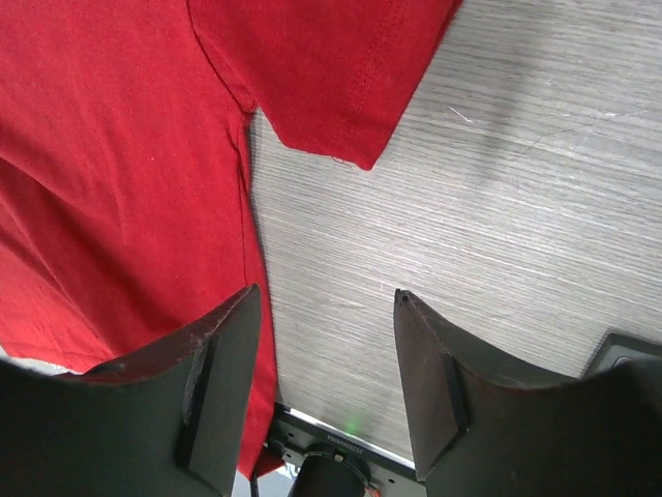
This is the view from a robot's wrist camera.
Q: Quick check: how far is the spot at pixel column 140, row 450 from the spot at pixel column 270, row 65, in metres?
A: 0.185 m.
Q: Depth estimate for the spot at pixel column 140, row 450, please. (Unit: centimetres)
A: 6.2 cm.
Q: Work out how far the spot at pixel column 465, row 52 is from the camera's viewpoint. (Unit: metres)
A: 0.173 m.
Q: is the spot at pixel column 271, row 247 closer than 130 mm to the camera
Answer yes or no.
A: No.
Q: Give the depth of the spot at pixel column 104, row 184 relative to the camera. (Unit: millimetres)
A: 301 mm.
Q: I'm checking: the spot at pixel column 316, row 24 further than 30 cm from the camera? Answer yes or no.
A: No.
